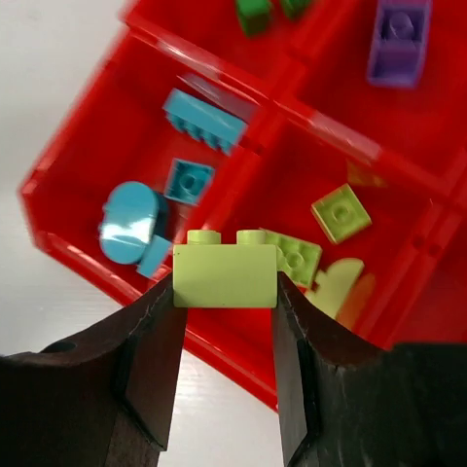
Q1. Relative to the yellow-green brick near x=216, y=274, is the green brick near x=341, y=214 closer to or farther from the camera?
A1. Farther.

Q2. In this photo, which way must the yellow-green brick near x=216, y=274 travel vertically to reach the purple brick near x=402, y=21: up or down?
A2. Up.

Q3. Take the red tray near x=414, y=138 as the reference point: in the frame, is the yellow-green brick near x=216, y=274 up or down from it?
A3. Down.

